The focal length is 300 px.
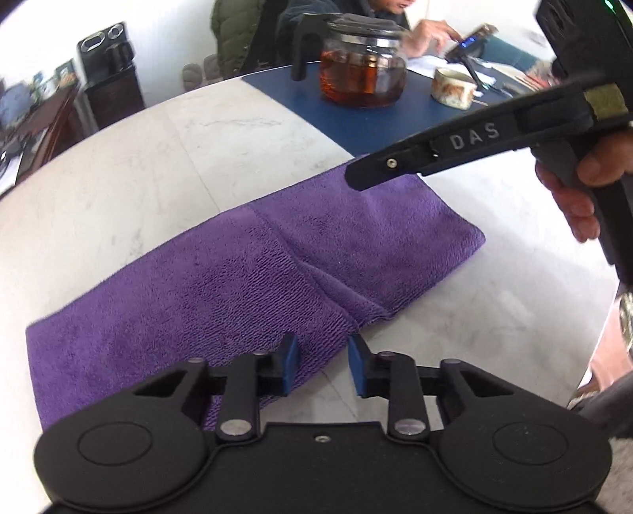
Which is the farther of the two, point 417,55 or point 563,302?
point 417,55

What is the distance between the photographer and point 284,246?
218mm

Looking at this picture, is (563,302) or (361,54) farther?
(361,54)

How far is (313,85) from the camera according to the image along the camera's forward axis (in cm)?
43.0

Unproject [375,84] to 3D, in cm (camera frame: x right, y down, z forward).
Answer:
(7.2, -26.1, 34.7)

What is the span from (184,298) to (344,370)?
12.0 cm

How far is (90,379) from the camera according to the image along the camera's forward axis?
150 mm

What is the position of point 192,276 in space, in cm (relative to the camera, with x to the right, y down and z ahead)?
(-9.7, 0.4, 20.3)

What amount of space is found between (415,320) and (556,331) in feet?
0.451

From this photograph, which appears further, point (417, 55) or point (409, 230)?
point (417, 55)

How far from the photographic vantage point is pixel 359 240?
23.2 centimetres

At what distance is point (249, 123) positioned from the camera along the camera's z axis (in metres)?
0.347

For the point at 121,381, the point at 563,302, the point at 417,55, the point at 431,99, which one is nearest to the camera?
the point at 121,381

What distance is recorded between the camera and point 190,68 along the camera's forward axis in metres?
1.382

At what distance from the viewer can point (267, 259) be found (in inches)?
8.26

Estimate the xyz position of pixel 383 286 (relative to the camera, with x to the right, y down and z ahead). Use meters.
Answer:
(0.043, 0.011, 0.208)

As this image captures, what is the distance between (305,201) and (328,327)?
122mm

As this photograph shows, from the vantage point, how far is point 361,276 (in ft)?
0.697

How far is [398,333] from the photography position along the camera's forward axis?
19.1cm

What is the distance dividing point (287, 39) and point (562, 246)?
72.4cm

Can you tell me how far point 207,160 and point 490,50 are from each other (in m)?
2.800

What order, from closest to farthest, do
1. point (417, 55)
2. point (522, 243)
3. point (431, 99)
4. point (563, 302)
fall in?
point (563, 302) < point (522, 243) < point (431, 99) < point (417, 55)
